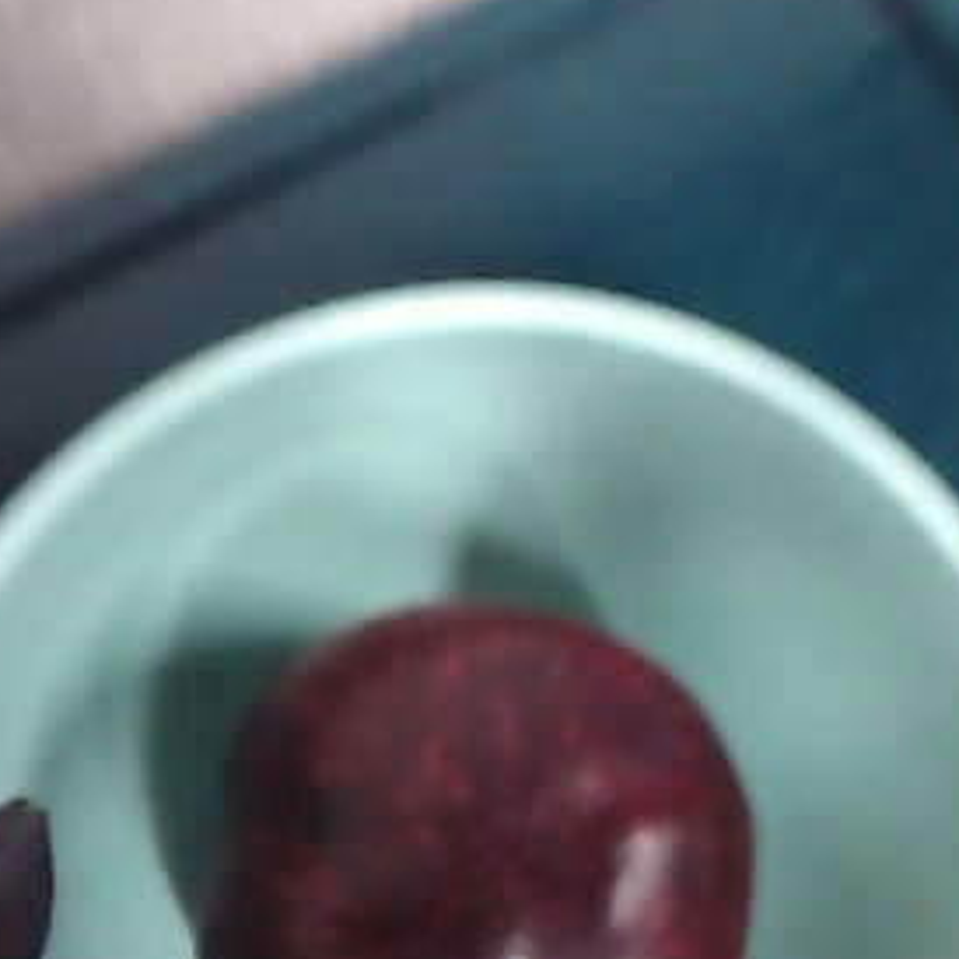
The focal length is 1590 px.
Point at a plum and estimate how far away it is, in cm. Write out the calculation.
Location: (477, 897)
Endpoints: (223, 863), (745, 945)
Apparent size = sqrt((745 - 223)^2 + (945 - 863)^2) = 528 px
Real size: about 5.4 cm
Distance from the camera = focal length * real size / apparent size = 1590 * 5.4 / 528 = 16.3 cm
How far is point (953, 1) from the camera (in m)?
0.255
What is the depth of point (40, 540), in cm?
15.5
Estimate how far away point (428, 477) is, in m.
0.205
